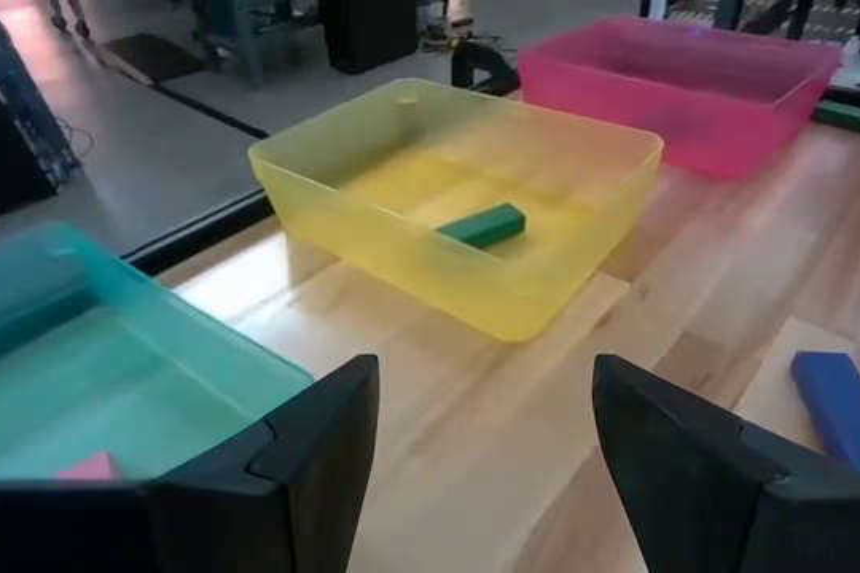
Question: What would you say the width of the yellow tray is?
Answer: I'd put it at 10.3 in.

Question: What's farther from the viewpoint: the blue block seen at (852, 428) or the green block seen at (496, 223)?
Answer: The green block.

